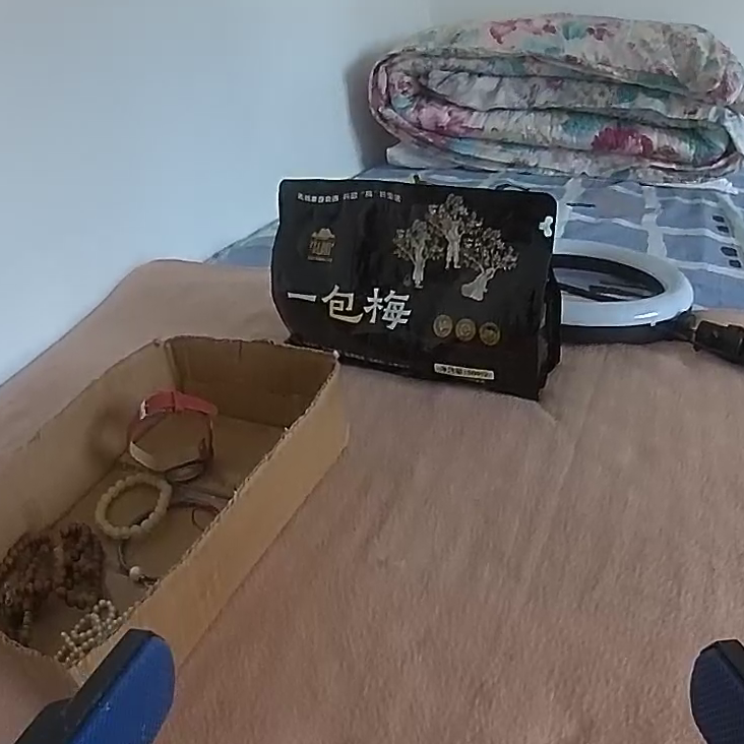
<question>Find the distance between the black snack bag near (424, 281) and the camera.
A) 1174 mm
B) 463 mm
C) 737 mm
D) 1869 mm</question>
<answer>B</answer>
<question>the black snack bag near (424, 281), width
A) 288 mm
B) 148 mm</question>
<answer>B</answer>
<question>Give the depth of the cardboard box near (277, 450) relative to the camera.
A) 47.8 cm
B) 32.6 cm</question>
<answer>B</answer>
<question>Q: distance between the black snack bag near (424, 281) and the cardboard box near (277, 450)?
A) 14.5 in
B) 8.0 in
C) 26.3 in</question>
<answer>B</answer>
